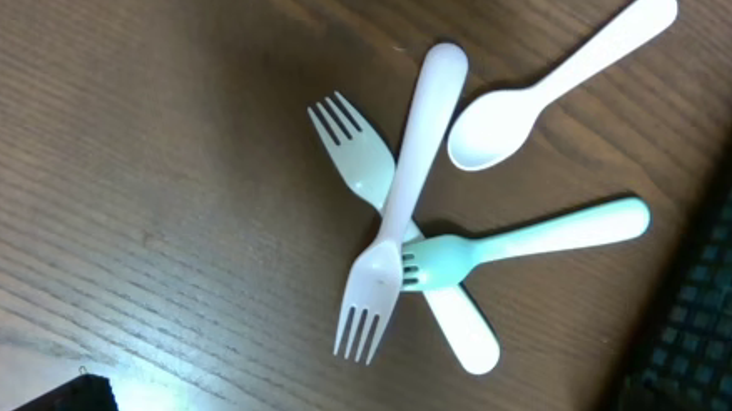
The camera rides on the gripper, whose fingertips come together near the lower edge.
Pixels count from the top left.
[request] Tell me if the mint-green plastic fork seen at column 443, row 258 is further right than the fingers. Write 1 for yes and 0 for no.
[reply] 1
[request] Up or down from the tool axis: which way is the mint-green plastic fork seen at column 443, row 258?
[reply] down
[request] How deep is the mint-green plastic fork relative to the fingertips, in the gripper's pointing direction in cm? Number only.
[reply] 15.8
